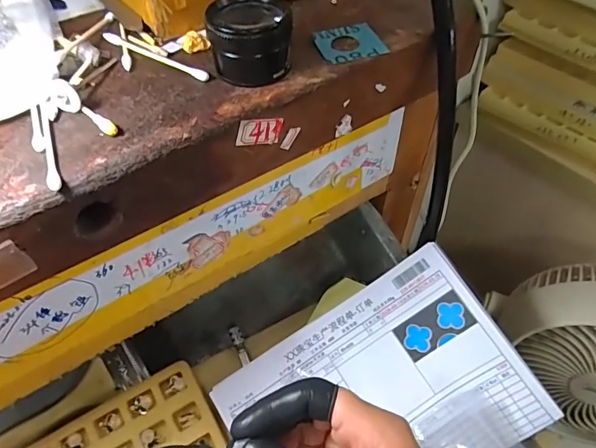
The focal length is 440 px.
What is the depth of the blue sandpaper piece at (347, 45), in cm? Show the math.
Endpoints: (317, 50), (379, 37)
True size ≈ 3.4 cm
Apparent size = √((379 - 317)² + (50 - 37)²) = 63 px
Depth = focal length · true size / apparent size = 440 · 3.4 / 63 = 23.7 cm
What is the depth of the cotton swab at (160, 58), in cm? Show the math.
Endpoints: (102, 34), (209, 78)
True size ≈ 6.1 cm
Apparent size = √((209 - 102)² + (78 - 34)²) = 116 px
Depth = focal length · true size / apparent size = 440 · 6.1 / 116 = 23.1 cm
